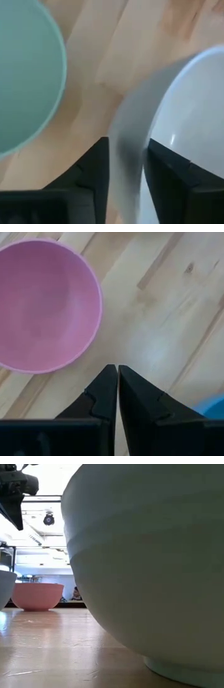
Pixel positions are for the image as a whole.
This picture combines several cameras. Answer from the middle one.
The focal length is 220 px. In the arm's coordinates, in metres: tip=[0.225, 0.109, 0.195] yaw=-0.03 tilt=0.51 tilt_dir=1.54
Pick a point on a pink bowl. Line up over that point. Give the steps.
Pink bowl: at (34, 307)
Going straight down, the gripper lands at: (105, 372)
Gap right in the image ≈ -0.096 m
Gap up in the image ≈ 0.089 m
Image right, in the arm's axes = (cos(yaw), sin(yaw)) = (cos(-0.03), sin(-0.03)) = (1.000, -0.030)
Image up, in the arm's axes = (-sin(yaw), cos(yaw)) = (0.030, 1.000)
Move = gap right · image right + gap up · image up = -0.096 · (1.000, -0.030) + 0.089 · (0.030, 1.000) = (-0.093, 0.092) m
Target = tip + move = (0.225, 0.109) + (-0.093, 0.092) = (0.132, 0.201) m
Distance to move = √((-0.093)² + 0.092²) = 0.131 m
Lined up before moving (within 0.02 m)? 0.131 ≥ 0.02, so no
